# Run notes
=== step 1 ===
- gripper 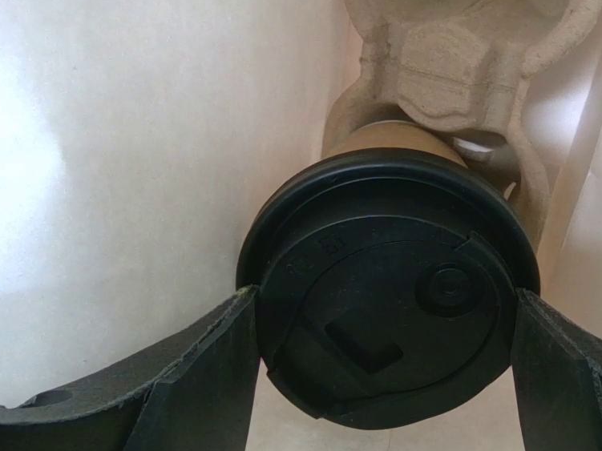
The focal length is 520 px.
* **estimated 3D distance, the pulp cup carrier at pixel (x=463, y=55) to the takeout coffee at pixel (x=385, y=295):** 8.3 cm
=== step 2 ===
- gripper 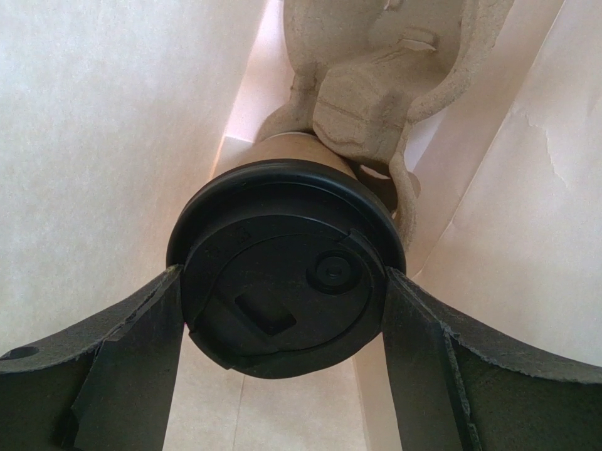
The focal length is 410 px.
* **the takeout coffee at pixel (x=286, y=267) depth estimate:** 13.4 cm
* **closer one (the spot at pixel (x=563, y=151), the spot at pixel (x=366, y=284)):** the spot at pixel (x=366, y=284)
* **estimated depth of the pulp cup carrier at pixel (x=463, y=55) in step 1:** 16.1 cm
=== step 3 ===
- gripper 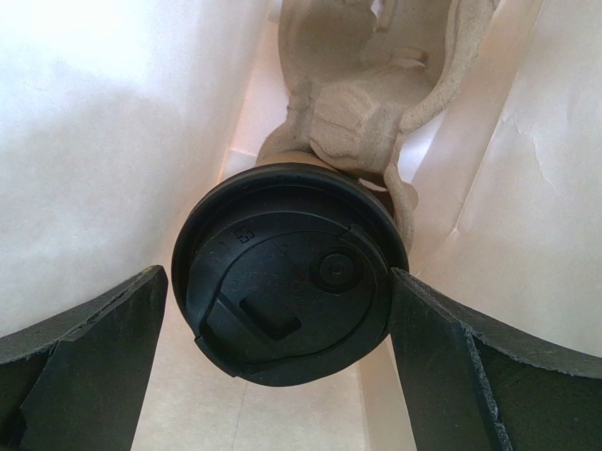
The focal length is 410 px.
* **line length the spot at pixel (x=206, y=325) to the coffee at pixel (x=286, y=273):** 3.7 cm
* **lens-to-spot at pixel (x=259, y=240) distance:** 14.2 cm
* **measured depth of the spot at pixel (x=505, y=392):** 7.4 cm
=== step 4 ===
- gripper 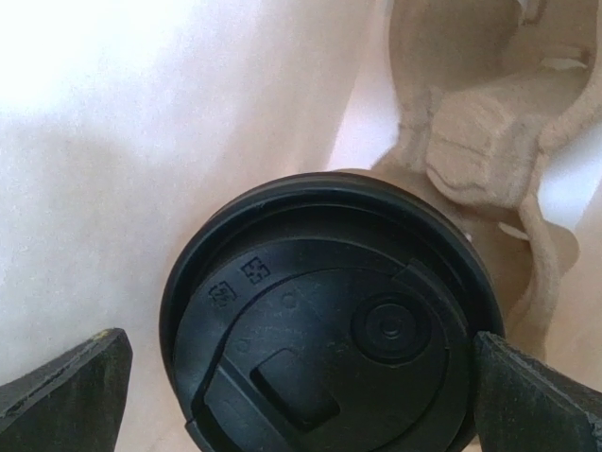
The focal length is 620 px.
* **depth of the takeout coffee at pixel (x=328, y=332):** 14.6 cm
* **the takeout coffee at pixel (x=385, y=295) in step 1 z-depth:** 13.4 cm
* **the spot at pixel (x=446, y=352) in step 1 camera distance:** 13.6 cm
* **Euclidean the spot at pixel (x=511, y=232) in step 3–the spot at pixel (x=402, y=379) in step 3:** 13.3 cm
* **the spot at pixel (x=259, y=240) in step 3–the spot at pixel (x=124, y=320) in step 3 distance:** 5.2 cm
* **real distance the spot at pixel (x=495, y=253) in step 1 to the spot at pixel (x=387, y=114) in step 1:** 7.6 cm
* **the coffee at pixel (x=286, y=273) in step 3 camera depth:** 14.5 cm
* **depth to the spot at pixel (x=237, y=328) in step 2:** 14.0 cm
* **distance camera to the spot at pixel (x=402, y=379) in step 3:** 13.7 cm
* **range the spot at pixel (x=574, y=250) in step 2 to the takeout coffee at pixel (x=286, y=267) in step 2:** 15.1 cm
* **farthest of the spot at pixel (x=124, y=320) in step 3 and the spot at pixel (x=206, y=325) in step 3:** the spot at pixel (x=206, y=325) in step 3
